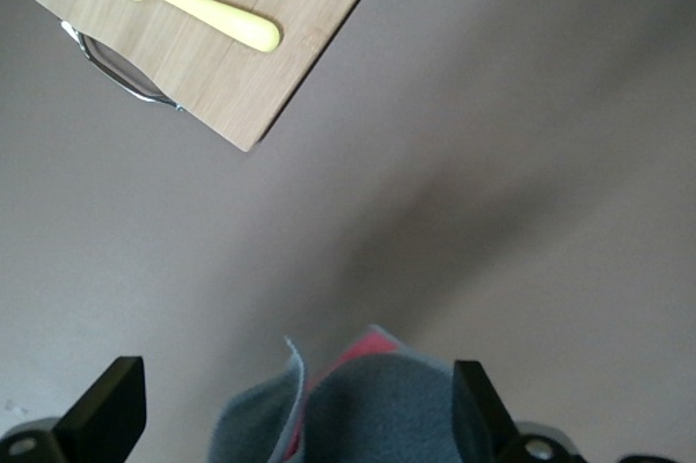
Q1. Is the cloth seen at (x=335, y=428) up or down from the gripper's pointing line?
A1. In the gripper frame, the vertical direction toward the cloth seen at (x=335, y=428) is down.

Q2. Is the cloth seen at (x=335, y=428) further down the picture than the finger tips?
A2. Yes.

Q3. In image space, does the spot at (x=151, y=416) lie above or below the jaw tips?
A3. In the image, the spot at (x=151, y=416) is below the jaw tips.

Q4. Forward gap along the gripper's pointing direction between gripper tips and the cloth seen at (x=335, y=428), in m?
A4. To be level with the cloth seen at (x=335, y=428), the gripper must still advance 0.015 metres.

